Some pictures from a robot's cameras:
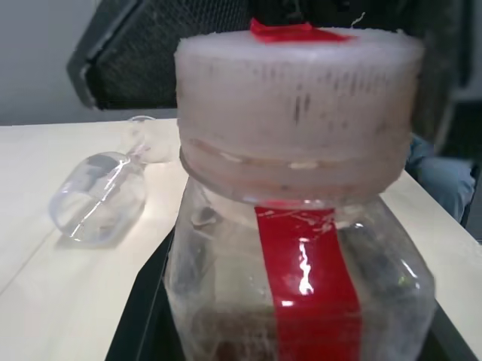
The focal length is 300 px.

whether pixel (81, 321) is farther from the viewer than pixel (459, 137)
Yes.
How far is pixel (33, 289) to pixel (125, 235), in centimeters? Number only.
8.9
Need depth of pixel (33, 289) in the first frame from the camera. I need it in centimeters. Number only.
25.7
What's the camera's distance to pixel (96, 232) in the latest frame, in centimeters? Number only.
29.0
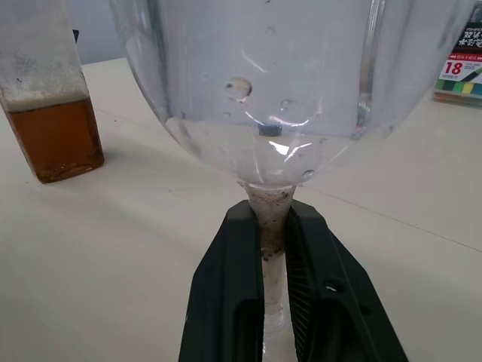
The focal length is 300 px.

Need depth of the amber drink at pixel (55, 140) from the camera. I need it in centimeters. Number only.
24.1
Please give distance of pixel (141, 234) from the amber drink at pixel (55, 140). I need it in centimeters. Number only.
11.7
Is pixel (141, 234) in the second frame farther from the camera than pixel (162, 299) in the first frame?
Yes.
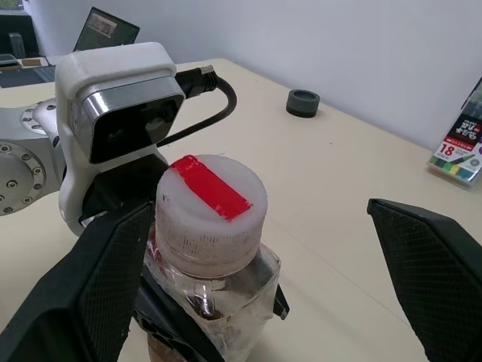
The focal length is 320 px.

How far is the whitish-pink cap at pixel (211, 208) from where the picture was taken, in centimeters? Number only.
12.1
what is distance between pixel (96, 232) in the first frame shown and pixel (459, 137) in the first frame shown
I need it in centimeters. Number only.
30.0
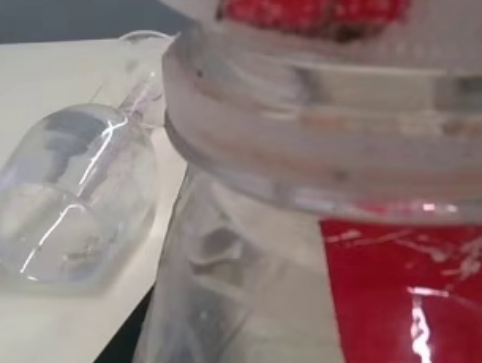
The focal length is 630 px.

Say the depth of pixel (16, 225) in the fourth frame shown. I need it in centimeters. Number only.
30.1
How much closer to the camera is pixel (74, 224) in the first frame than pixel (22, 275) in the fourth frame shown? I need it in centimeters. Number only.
4.4
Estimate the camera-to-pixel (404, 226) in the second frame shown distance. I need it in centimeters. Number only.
20.1
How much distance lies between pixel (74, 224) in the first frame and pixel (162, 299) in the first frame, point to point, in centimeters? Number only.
25.3
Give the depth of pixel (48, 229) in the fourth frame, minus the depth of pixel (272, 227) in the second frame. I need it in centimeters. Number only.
22.7
